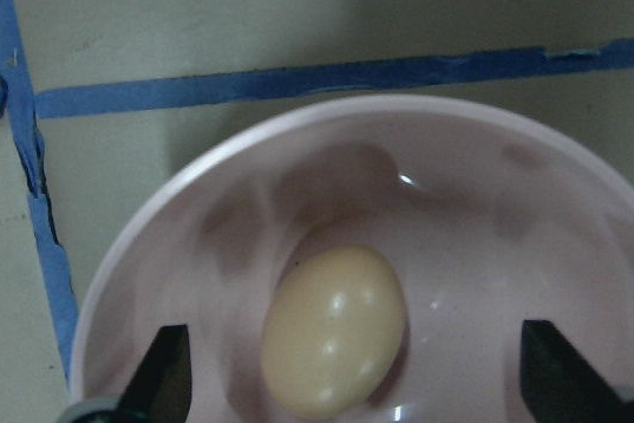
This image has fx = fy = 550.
Depth to the egg at <335, 317>, please.

Approximately 16.1 cm

how much do we translate the arm in the plane perpendicular to the gripper's axis to target the egg at <335, 317>

Left 0.4 cm, up 0.6 cm

